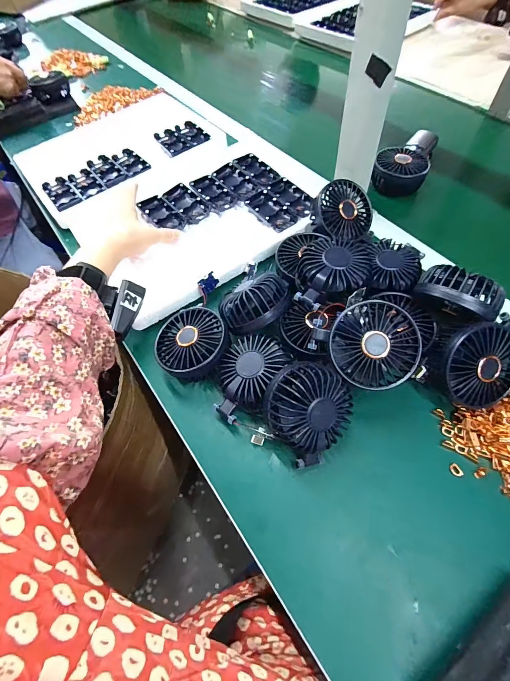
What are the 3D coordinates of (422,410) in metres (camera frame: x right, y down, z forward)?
(0.187, 0.078, 0.358)

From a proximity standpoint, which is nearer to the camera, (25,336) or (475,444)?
(25,336)

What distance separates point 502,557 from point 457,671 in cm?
10.1

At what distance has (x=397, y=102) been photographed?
0.790m

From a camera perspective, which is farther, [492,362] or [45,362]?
[492,362]

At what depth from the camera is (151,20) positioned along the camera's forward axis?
147.8cm

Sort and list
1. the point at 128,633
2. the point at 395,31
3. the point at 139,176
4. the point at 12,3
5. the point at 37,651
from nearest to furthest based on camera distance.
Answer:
the point at 37,651, the point at 128,633, the point at 395,31, the point at 139,176, the point at 12,3

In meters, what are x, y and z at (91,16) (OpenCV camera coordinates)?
(-0.744, -1.474, 1.456)

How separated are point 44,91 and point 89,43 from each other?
42.8cm

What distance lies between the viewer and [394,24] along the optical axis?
0.349 metres

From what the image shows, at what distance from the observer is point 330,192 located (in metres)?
0.449

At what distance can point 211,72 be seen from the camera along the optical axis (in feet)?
5.270

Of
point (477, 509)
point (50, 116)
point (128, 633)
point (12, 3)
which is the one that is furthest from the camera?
point (12, 3)

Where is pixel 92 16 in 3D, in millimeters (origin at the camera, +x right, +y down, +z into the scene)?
(-740, -1475, 1457)

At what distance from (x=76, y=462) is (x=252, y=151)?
1.911 feet

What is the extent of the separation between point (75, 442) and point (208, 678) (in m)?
0.182

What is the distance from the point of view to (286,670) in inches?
12.12

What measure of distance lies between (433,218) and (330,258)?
779 millimetres

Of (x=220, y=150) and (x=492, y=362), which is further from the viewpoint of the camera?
(x=220, y=150)

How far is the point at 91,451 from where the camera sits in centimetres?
26.5

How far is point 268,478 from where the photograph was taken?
348 millimetres

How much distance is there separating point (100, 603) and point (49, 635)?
0.130ft

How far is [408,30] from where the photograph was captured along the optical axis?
0.978 metres
